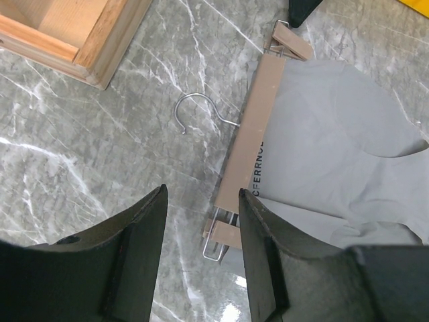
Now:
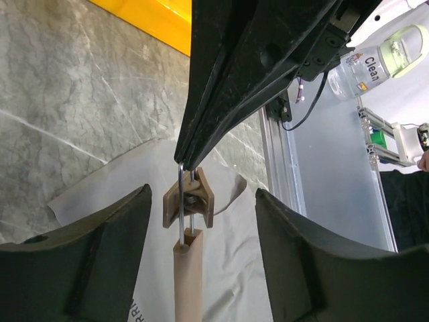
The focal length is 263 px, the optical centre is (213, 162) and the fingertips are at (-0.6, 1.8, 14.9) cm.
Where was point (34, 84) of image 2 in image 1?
[252, 8]
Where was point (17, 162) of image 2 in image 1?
[226, 53]
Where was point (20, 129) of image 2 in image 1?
[235, 34]
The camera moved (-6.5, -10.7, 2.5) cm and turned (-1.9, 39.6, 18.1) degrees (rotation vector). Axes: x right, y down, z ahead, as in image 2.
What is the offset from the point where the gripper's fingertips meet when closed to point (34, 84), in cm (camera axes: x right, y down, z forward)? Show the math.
In image 1: (252, 8)
Lens distortion: small
Without the rotation = (252, 8) rotated by (1.9, -39.6, -18.1) degrees = (-16, -15)
Parallax in y = -15 - 84 = -99 px
Pixels from centre = -15 - 162 = -177 px
Depth = (focal length * move down - pixels from centre * move ahead) / parallax = (263 * (-10.7) - (-177) * 2.5) / (-99) = (-2814.1 - (-442.5)) / (-99) = -2371.6 / (-99) = 24.0 cm
Right of the camera: about -16.6 cm
Down from the camera: about -7.2 cm
From the fingertips = (right, down, depth) - fingertips = (-16.6, -7.2, 24.0) - (-0.6, 1.8, 14.9) = (-16.0, -9.0, 9.1) cm
Between the fingers? no
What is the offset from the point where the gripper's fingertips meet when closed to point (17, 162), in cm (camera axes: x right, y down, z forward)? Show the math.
In image 1: (226, 53)
Lens distortion: small
Without the rotation = (226, 53) rotated by (1.9, -39.6, -18.1) degrees = (-37, 44)
Parallax in y = 44 - 162 = -118 px
Pixels from centre = 44 - 162 = -118 px
Depth = (focal length * move down - pixels from centre * move ahead) / parallax = (263 * (-10.7) - (-118) * 2.5) / (-118) = (-2814.1 - (-295)) / (-118) = -2519.1 / (-118) = 21.3 cm
Right of the camera: about -16.1 cm
Down from the camera: about -0.1 cm
From the fingertips = (right, down, depth) - fingertips = (-16.1, -0.1, 21.3) - (-0.6, 1.8, 14.9) = (-15.5, -1.9, 6.4) cm
Between the fingers? no
